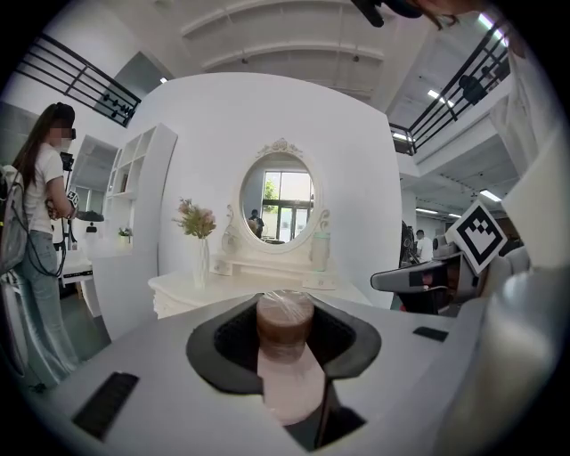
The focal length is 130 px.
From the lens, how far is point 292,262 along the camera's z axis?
750 mm

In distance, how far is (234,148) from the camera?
85.0 cm

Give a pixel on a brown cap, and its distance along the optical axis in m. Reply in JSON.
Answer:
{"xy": [285, 337], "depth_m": 0.076}

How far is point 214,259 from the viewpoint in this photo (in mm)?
682

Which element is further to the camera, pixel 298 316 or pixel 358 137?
pixel 358 137

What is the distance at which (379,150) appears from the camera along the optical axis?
0.734 m

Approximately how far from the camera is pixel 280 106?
32.17 inches

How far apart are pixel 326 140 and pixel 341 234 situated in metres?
0.618

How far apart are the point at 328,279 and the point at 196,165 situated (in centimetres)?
120.8

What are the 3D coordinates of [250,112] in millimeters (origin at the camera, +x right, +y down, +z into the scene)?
(-259, -912, 850)

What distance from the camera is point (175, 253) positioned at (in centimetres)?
90.6

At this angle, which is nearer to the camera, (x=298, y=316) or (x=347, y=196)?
(x=298, y=316)

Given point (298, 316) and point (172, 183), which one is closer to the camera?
point (298, 316)

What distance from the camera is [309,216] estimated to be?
2.497 ft

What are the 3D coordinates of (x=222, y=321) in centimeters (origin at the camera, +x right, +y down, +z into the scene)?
(-3.4, 5.2, 6.3)

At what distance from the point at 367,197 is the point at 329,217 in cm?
27.5

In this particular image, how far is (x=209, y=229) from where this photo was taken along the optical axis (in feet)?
1.714

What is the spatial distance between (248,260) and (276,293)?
674mm
